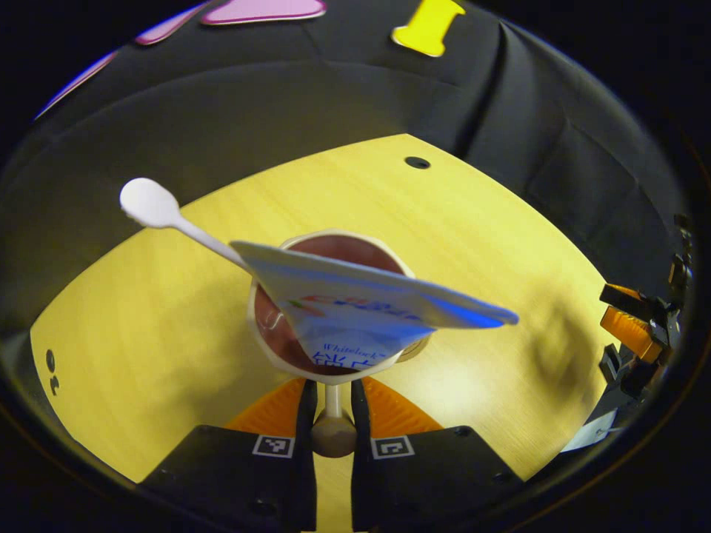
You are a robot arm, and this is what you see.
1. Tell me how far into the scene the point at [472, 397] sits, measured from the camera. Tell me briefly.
About 18 cm.
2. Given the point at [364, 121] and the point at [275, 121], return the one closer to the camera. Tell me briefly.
The point at [275, 121] sits closer.
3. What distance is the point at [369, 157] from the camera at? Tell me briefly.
Maybe 41 cm.
